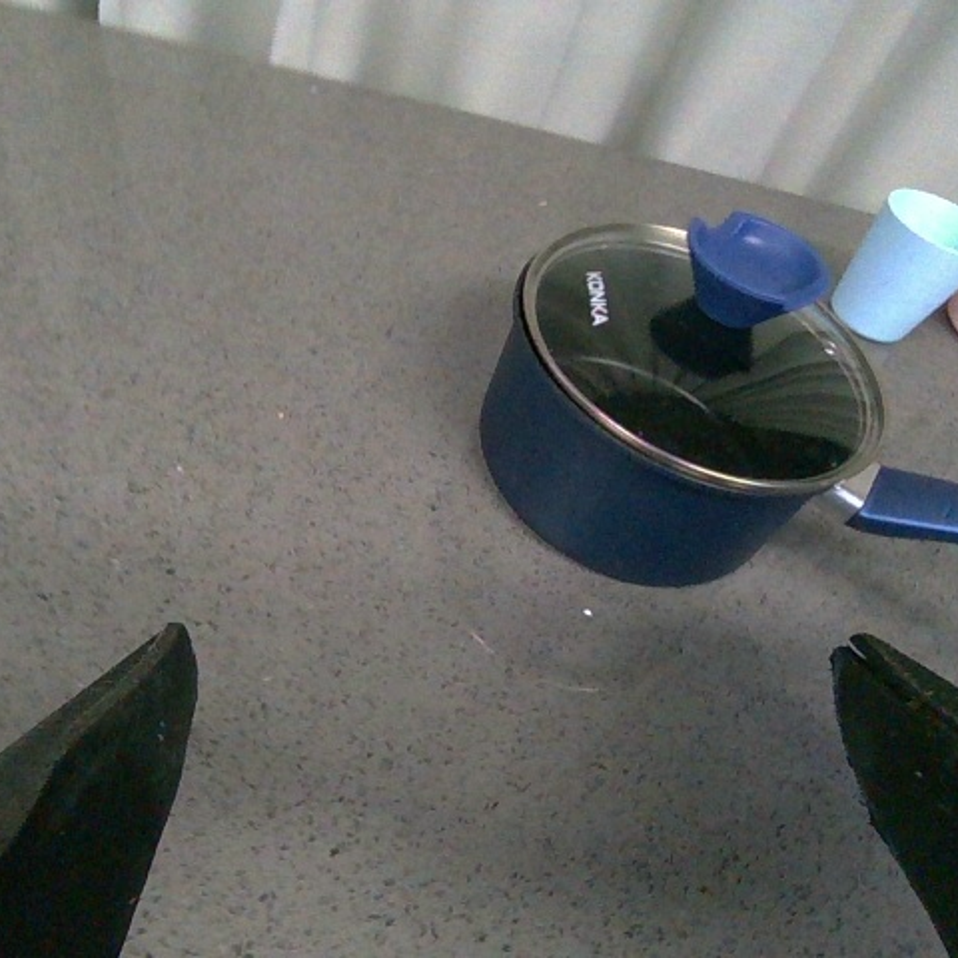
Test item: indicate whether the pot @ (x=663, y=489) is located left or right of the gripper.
right
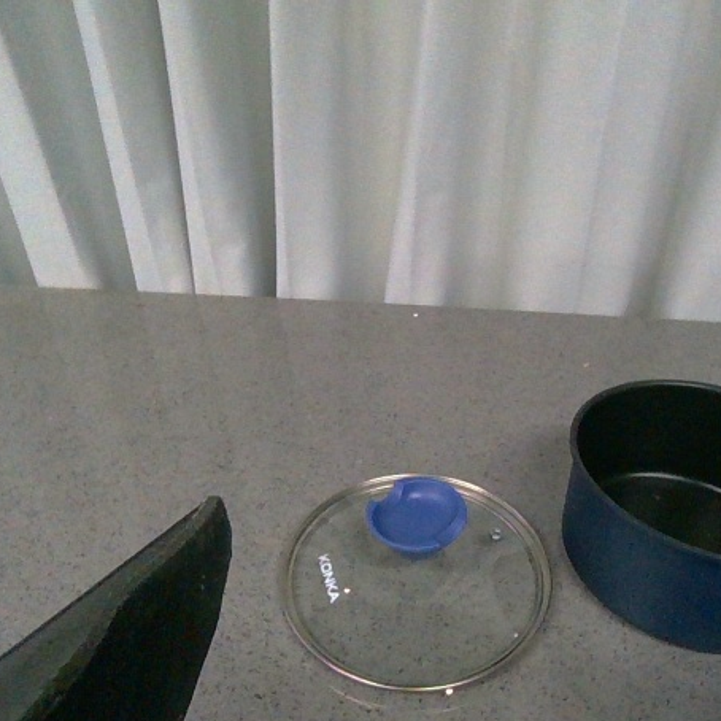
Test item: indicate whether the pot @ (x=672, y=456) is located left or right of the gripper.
right
